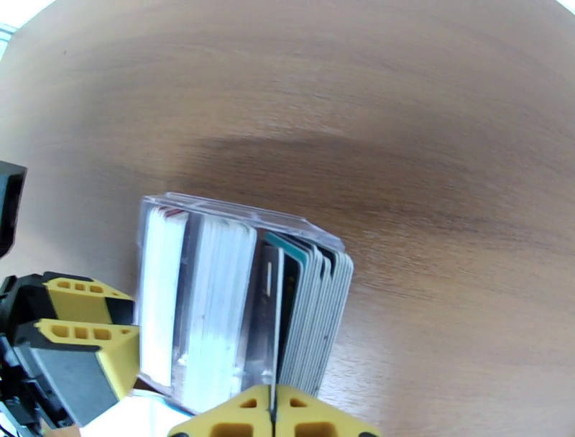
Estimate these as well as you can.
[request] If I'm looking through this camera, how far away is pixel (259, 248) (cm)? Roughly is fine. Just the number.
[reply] 11
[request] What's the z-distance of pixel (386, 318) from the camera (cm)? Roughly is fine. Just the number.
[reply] 16
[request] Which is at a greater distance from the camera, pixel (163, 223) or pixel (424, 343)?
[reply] pixel (424, 343)
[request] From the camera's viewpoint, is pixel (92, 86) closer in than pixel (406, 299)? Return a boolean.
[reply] False
